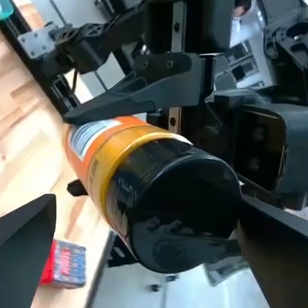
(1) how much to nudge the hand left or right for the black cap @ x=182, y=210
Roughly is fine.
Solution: Right 1 centimetre
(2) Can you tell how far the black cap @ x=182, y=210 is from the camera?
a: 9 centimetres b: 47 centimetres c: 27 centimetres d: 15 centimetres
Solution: a
